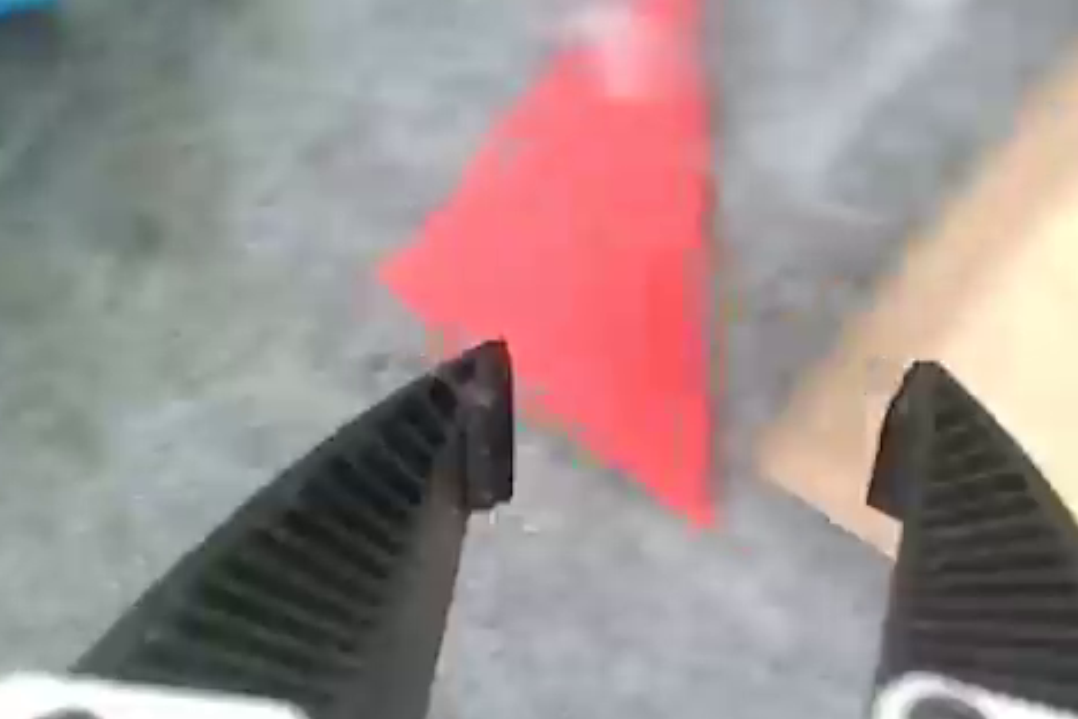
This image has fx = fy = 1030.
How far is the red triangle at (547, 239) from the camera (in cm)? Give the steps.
Physical size ≈ 4.6 cm
Edge pixels: (414, 241), (704, 237)
Size in the image = √((704 - 414)² + (241 - 237)²) = 290 px
Distance = focal length × physical size / size in the image = 1030 × 4.6 / 290 = 16.3 cm
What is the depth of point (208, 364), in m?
0.168
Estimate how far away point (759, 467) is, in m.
0.176
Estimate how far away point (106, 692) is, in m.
0.073
